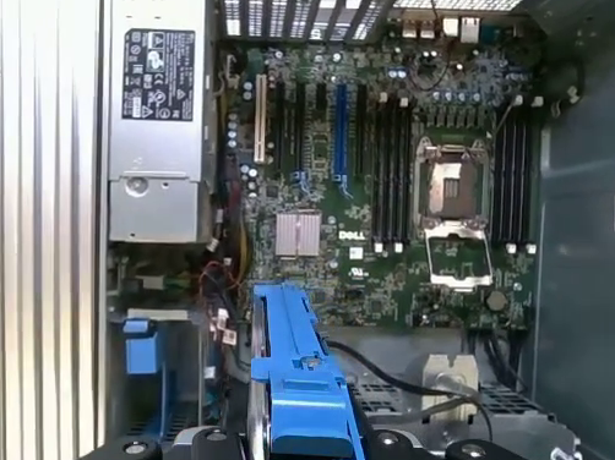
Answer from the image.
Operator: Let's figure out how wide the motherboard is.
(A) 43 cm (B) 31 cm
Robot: B
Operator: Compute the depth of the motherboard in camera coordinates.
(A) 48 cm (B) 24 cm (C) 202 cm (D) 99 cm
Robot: A
